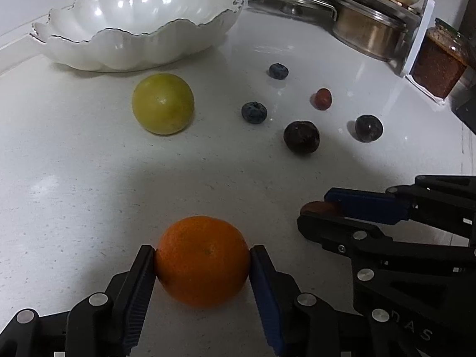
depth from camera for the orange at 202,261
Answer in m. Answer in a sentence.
Looking through the camera, the orange at 202,261 is about 0.103 metres away.
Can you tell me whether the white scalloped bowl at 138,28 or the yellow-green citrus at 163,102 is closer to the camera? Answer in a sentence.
Of the white scalloped bowl at 138,28 and the yellow-green citrus at 163,102, the camera is closer to the yellow-green citrus.
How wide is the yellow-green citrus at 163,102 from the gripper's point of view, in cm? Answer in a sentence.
The span of the yellow-green citrus at 163,102 from edge to edge is 4.7 centimetres.
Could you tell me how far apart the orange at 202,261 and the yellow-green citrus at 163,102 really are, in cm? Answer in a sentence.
The Euclidean distance from the orange at 202,261 to the yellow-green citrus at 163,102 measures 12.0 centimetres.
